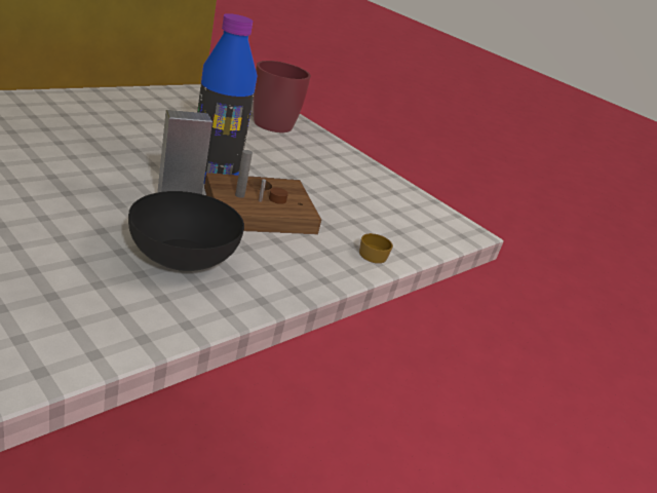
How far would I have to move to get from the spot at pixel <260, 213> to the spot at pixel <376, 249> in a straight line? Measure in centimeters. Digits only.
12.7
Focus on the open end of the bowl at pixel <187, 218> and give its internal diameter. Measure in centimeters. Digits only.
9.8
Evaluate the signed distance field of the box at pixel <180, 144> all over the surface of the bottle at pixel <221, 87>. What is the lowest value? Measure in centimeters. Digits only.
4.4
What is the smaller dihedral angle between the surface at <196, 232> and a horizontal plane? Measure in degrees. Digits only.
38
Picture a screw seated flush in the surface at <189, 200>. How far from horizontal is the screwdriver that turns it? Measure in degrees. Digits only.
8
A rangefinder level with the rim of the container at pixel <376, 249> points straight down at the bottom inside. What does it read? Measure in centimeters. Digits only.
1.2
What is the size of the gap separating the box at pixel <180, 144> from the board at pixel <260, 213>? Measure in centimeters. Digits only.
1.2
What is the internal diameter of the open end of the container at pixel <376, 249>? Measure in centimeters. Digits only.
3.1
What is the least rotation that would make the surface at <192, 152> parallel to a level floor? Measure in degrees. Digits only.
90
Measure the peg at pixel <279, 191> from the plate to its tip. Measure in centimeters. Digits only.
0.9
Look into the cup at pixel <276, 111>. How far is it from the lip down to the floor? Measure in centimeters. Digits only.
7.5
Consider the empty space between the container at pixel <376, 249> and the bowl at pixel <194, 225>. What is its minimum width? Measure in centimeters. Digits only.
13.2
